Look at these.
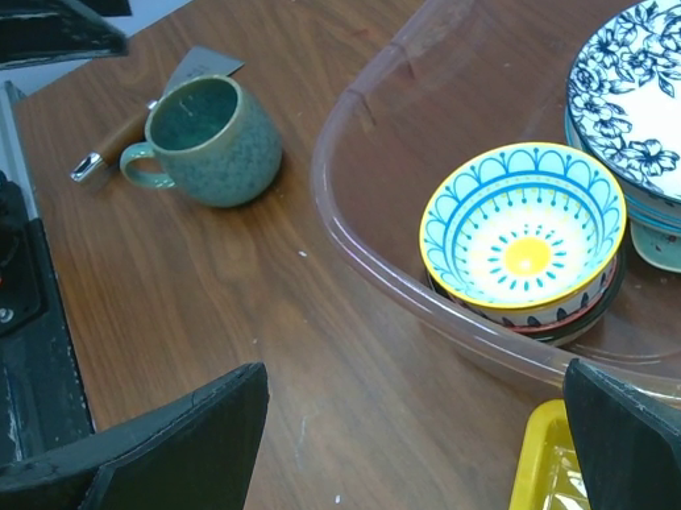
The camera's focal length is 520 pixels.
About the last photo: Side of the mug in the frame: left.
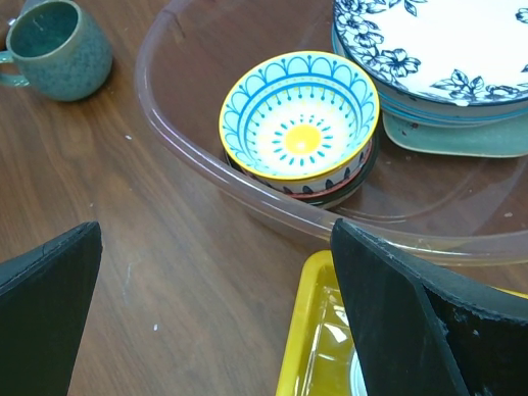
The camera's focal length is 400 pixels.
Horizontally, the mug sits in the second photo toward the left.
